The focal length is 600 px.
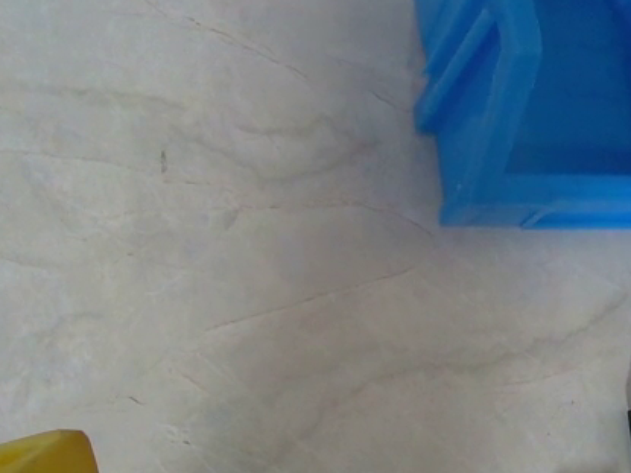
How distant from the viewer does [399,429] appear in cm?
26.5

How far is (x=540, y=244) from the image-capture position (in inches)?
11.97

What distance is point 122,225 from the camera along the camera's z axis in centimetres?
27.5

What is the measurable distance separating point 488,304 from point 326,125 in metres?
0.122

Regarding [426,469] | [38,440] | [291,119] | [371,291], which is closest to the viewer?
[38,440]

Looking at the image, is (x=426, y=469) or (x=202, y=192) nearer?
(x=426, y=469)

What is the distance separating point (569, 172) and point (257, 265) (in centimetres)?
17.7

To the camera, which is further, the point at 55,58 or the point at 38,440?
the point at 55,58

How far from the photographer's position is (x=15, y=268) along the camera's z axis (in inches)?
10.34

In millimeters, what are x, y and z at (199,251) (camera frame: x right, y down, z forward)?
(-52, 7, 277)

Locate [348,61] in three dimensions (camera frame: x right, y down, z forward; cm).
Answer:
(1.8, -9.4, 32.0)

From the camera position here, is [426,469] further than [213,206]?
No

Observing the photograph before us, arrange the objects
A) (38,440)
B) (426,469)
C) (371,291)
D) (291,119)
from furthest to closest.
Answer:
(291,119) → (371,291) → (426,469) → (38,440)

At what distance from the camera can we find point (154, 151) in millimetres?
288

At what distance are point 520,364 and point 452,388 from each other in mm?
38

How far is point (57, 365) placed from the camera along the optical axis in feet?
0.830

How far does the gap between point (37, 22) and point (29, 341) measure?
155mm

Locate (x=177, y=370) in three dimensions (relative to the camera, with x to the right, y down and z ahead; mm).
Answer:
(-58, 57, 259)

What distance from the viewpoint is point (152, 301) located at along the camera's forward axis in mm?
267

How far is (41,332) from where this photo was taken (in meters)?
0.256

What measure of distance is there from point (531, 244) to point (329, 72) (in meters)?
0.140

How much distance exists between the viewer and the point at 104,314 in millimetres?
262

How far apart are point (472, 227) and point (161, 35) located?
185mm
